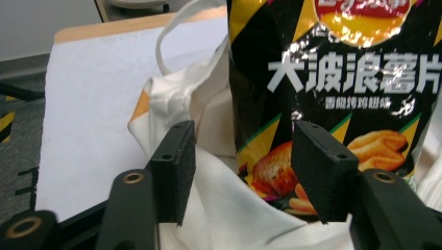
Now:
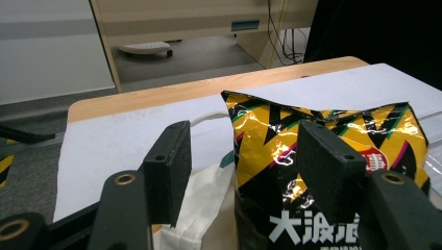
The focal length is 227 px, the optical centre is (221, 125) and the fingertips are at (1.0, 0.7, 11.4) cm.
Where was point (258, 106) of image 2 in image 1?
out of view
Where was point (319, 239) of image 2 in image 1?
[324, 87]
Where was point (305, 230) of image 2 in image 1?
[309, 76]
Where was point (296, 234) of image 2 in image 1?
[298, 80]
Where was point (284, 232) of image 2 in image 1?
[284, 78]
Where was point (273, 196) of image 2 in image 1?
[271, 38]
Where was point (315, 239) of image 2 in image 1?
[320, 86]
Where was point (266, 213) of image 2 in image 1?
[265, 61]
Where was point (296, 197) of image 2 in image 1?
[298, 37]
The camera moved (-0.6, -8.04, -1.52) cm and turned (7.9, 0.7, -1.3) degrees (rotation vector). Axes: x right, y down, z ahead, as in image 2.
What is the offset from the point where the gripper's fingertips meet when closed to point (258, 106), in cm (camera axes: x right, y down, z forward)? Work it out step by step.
In image 1: out of view, so can't triangulate
Depth by eye ≈ 17.9 cm
Right of the camera = (x - centre x) × depth / focal length = (258 - 221) × 17.9 / 227 = 2.9 cm
Down from the camera = (y - centre y) × depth / focal length = (106 - 125) × 17.9 / 227 = -1.5 cm
Offset = (right, down, depth) - fingertips = (2.9, -1.5, 17.9) - (1.0, 0.7, 11.4) = (1.9, -2.2, 6.5) cm
Between the fingers? no
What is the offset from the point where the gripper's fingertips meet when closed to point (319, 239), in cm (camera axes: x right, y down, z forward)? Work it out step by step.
In image 1: (324, 87)
Lens distortion: small
With the camera's turn undone = (324, 87) rotated by (-7.9, -0.7, 1.3) degrees = (320, 121)
Shift in y = 121 - 239 = -118 px
Pixels from centre = 121 - 125 = -4 px
Depth = (focal length × move down - pixels from centre × move ahead) / shift = (227 × (-8.04) - (-4) × (-1.52)) / (-118) = (-1825.08 - 6.08) / (-118) = -1831.16 / (-118) = 15.5 cm
Right of the camera = (x - centre x) × depth / focal length = (319 - 221) × 15.5 / 227 = 6.7 cm
Down from the camera = (y - centre y) × depth / focal length = (239 - 125) × 15.5 / 227 = 7.8 cm
Offset = (right, down, depth) - fingertips = (6.7, 7.8, 15.5) - (1.0, 0.7, 11.4) = (5.7, 7.1, 4.1) cm
Between the fingers? no
